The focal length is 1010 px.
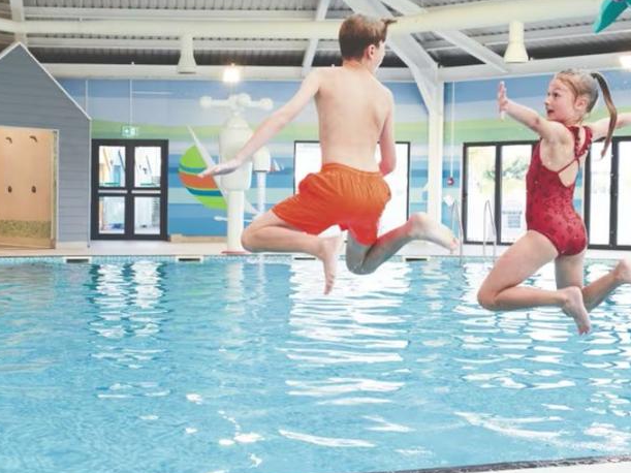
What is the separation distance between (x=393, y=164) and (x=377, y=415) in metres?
4.10

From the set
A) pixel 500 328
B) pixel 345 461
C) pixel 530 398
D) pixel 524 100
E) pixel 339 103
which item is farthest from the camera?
pixel 524 100

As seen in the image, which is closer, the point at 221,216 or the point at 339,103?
the point at 339,103

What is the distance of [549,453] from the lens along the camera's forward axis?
6.23 m

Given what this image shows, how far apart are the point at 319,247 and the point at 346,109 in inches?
18.6

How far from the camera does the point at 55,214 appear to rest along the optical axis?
19.6 metres

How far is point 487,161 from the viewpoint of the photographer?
74.3 feet

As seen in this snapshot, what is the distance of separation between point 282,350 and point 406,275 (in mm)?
7172

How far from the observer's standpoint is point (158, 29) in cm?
1707

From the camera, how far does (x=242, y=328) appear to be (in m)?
10.8

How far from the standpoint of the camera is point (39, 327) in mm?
10686

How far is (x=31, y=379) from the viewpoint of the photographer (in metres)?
8.08

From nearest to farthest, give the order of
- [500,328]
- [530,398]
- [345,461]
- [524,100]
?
[345,461] < [530,398] < [500,328] < [524,100]

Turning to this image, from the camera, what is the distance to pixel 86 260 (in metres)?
17.8

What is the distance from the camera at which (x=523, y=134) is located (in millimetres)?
21891

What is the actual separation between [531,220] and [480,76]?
741 inches

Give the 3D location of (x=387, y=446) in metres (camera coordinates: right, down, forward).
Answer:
(0.45, 1.31, 6.35)

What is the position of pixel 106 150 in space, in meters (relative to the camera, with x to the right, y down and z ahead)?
(-4.69, -1.94, 22.66)

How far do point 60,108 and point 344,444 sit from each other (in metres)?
14.6

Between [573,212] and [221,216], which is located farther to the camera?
[221,216]

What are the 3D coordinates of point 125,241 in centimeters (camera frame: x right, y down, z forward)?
(-428, 10, 2272)

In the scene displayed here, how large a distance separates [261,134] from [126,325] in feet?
27.4

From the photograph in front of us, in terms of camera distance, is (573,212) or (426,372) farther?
(426,372)
